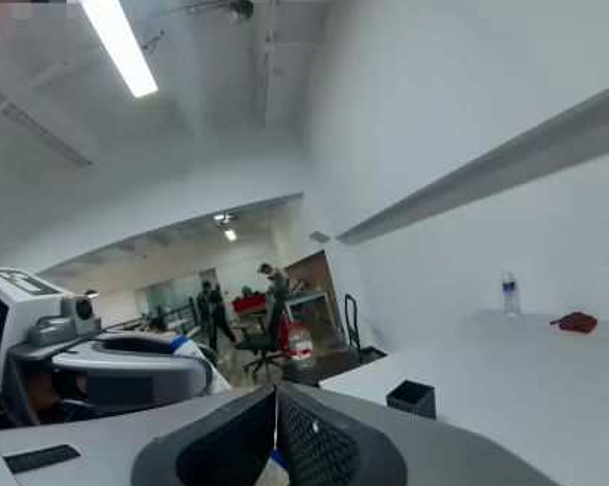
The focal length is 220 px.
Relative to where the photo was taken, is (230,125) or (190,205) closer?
(190,205)

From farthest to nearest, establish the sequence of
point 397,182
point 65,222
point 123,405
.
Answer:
1. point 65,222
2. point 397,182
3. point 123,405

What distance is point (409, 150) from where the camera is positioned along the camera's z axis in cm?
108.2

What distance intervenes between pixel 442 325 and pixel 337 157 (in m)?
1.46

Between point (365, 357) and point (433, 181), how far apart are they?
1823 millimetres

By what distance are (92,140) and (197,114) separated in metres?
1.31

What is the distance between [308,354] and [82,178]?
3318 mm

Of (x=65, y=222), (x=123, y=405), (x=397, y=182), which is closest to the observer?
(x=123, y=405)

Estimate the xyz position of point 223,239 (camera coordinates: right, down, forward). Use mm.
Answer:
(-1665, -102, 4417)

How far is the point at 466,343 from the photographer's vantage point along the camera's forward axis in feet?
2.42

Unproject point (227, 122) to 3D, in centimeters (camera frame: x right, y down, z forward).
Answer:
(-84.6, -142.7, 239.1)

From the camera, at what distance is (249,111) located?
2410 mm

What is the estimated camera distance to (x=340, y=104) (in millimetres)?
1559

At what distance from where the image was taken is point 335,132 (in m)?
1.75

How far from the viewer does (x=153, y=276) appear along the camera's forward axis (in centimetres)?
392.3

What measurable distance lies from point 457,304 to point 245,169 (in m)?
2.20

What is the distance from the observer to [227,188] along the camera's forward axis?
2235mm

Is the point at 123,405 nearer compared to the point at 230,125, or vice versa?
the point at 123,405

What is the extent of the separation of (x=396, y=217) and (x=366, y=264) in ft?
2.17

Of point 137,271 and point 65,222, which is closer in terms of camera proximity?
point 65,222

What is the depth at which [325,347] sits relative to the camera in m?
2.73

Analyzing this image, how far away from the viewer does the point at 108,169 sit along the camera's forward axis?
2.02 metres

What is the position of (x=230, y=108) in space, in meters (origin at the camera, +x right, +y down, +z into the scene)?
(-0.768, -1.509, 2.254)
